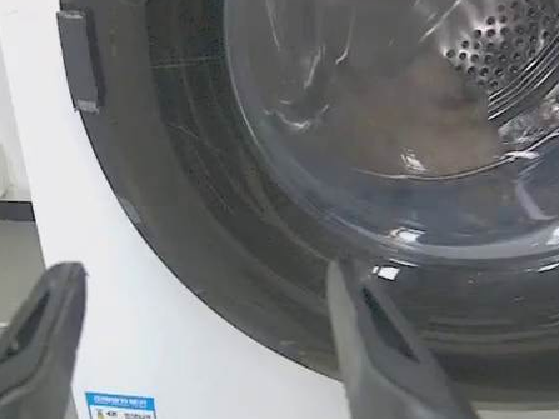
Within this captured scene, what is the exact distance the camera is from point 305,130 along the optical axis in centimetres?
44.7

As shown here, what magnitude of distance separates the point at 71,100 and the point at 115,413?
0.33 metres

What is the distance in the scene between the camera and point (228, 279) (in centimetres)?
43.5

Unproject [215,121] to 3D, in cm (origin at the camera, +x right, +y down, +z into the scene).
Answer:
(-4.3, -5.8, 41.2)

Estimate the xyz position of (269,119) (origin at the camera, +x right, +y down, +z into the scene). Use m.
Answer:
(-0.008, -0.063, 0.438)

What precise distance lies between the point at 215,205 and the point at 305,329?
0.369 feet

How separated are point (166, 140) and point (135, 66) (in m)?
0.05

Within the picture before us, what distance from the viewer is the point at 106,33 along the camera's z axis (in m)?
0.36

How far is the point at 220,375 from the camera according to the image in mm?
531

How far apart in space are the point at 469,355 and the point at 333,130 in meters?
0.18

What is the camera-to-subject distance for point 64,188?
0.45m

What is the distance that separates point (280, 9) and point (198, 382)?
0.32m

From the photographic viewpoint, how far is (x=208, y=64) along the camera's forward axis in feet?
1.32

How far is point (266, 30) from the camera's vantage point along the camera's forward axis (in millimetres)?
412

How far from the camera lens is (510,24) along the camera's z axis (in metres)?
0.41

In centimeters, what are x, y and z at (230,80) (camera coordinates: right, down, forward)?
(-3.4, -8.7, 42.0)

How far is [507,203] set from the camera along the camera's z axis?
0.46 meters

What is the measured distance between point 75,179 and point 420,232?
25.7 cm
